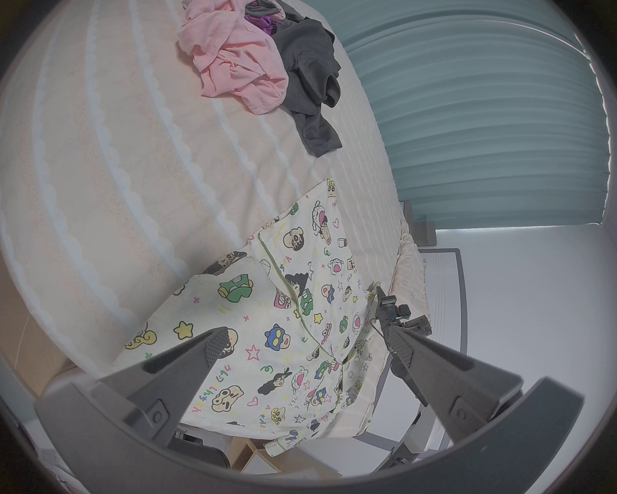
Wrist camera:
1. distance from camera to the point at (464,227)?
about 51.0 in
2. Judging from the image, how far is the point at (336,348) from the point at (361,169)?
about 22.7 in
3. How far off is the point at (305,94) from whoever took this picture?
about 11.1 in
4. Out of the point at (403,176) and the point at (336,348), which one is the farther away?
the point at (403,176)
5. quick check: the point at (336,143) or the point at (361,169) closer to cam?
the point at (336,143)
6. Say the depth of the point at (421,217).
about 60.8 in
